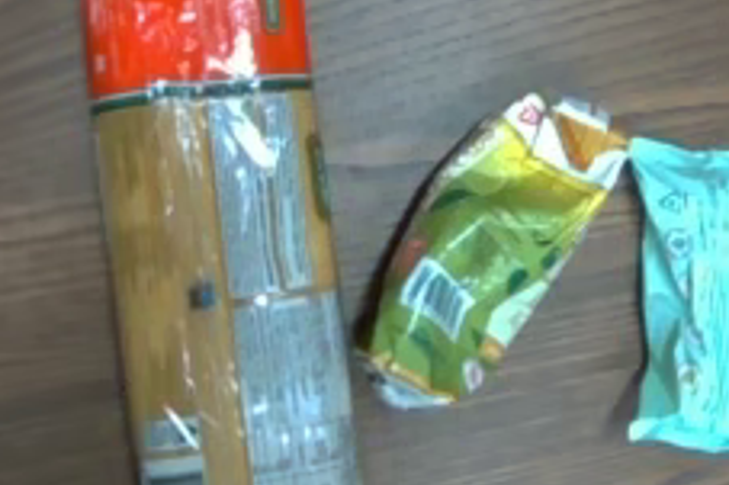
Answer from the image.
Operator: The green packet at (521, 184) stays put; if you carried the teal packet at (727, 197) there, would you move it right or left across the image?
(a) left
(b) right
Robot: a
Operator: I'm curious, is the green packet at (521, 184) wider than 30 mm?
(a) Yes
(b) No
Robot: a
